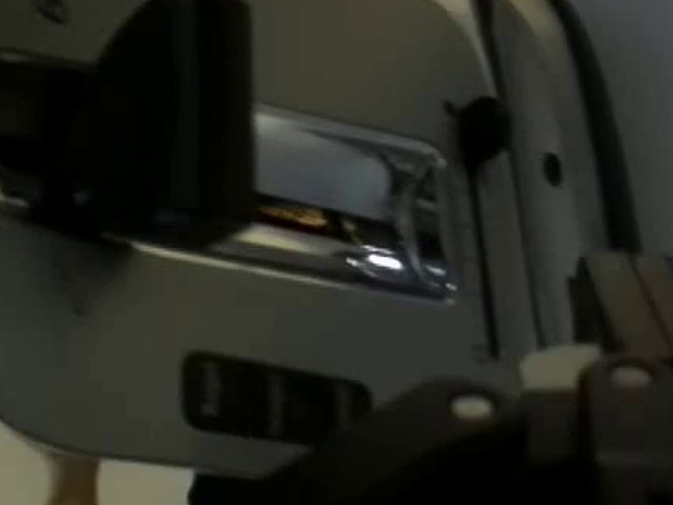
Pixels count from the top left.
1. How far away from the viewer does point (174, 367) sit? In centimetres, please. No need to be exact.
18
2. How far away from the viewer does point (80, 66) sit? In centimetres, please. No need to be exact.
19
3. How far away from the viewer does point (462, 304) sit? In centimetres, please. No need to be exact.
22
